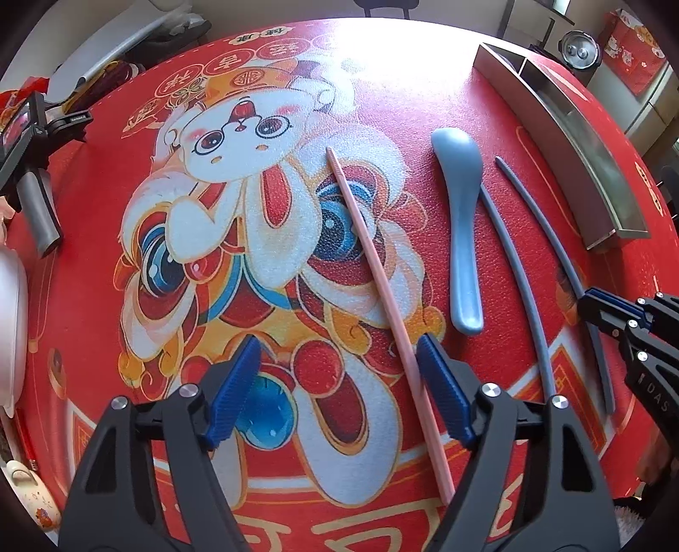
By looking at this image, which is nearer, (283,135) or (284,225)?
(284,225)

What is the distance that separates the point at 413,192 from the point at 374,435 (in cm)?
14.0

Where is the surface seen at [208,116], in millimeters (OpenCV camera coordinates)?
(-121, -145, 188)

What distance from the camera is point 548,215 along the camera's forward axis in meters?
0.15

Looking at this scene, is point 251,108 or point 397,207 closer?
point 397,207

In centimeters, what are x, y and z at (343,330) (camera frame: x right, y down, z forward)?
(0.2, 2.8, 12.7)

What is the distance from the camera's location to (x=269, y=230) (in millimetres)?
146

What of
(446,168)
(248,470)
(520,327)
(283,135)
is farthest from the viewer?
(283,135)

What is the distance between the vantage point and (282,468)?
10.3 cm

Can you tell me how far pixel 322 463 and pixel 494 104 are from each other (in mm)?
333

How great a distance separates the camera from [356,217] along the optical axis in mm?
146

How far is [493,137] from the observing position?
0.577 ft

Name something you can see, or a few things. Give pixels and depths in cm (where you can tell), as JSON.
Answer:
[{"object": "blue spoon", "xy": [462, 221], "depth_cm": 13.8}, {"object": "white container", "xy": [10, 323]}, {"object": "pink chopstick", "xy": [374, 272], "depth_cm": 13.6}]

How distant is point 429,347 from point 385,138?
146 mm

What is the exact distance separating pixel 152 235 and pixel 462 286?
7.78 inches

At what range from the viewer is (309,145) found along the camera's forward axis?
168mm

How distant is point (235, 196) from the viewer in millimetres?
155

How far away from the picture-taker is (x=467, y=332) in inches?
4.40
